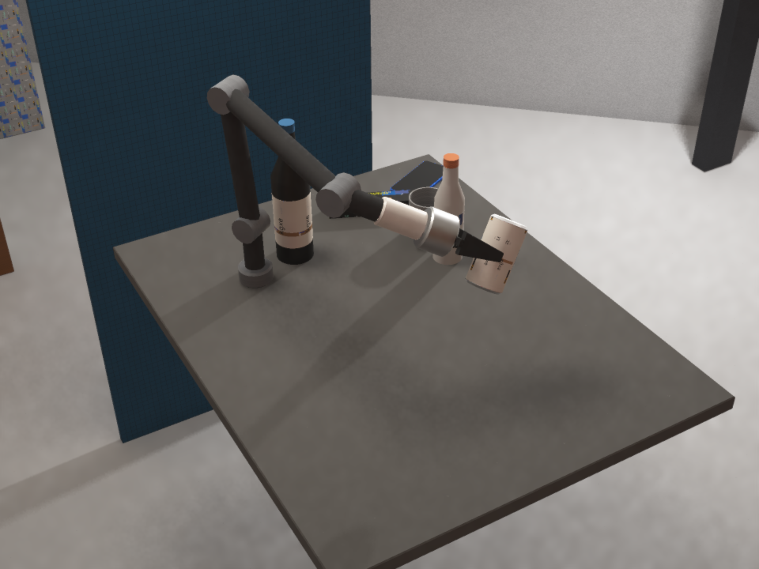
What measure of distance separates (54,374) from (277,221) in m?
1.335

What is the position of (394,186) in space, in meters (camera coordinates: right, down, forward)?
(0.035, -0.219, 2.318)

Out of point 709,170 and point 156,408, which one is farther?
point 709,170

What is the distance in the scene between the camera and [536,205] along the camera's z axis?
3.808m

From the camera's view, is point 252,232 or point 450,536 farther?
point 252,232

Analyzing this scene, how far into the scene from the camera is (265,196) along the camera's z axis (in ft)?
8.681

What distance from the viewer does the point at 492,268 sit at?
170.1 cm

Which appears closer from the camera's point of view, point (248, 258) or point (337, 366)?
point (337, 366)

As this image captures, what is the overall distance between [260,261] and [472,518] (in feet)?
2.324

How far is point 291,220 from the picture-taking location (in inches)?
79.81

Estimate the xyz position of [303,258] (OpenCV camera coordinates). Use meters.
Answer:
(-0.154, -0.053, 2.087)

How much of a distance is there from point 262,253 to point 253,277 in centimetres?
5.1

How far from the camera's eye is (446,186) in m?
1.996

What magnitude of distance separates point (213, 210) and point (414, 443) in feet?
3.653

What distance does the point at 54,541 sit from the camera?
2563mm

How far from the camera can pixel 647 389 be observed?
178.4 cm

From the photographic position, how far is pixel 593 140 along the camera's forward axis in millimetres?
4209
